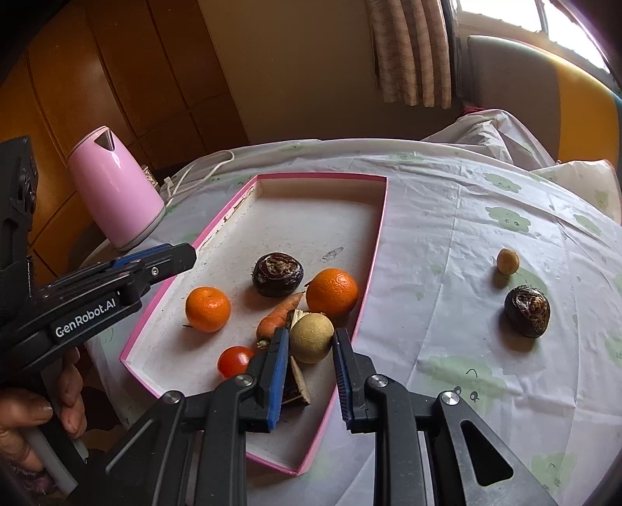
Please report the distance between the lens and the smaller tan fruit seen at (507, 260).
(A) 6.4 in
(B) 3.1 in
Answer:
A
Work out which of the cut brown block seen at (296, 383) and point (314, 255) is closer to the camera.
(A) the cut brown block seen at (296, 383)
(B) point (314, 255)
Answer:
A
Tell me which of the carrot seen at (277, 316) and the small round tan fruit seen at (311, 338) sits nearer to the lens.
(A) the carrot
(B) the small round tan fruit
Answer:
B
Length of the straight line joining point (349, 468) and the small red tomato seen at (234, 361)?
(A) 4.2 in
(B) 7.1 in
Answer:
A
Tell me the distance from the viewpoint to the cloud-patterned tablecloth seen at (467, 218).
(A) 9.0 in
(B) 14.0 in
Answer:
A
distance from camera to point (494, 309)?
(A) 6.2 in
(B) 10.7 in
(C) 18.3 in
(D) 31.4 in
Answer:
A
